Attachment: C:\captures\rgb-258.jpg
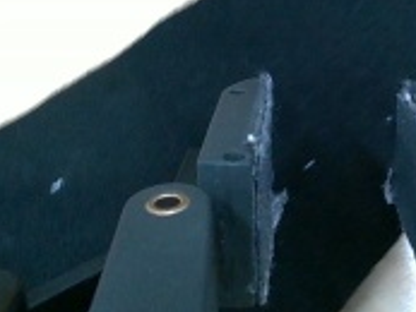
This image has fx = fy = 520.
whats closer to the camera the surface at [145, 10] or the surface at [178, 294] That would be the surface at [178, 294].
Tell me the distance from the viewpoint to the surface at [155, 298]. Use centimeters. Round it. Its depth is about 6 centimetres.
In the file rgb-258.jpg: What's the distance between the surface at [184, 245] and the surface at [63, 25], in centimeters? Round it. About 10 centimetres.
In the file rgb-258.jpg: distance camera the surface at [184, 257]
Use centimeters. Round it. I'd estimate 6 centimetres.
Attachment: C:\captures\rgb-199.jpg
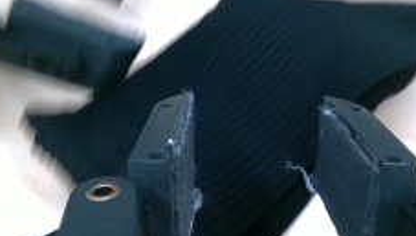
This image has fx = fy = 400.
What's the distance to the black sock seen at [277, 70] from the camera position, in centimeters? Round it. It's about 16 centimetres away.
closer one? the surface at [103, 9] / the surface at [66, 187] The nearer one is the surface at [66, 187].
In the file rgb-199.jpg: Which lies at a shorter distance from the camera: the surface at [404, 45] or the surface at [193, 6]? The surface at [404, 45] is closer to the camera.
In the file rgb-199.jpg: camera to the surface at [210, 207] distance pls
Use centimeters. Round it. Somewhere near 12 centimetres.
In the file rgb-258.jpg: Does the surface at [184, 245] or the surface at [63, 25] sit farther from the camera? The surface at [63, 25], I'd say.
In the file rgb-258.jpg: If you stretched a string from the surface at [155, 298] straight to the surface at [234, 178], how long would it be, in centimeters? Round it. Straight line: 2 centimetres.
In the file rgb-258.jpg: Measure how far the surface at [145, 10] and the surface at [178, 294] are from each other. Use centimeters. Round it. Looks like 11 centimetres.
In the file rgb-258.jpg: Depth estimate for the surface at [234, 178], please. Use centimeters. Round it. 7 centimetres, roughly.
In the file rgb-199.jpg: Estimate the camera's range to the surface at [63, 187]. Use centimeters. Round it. Roughly 15 centimetres.
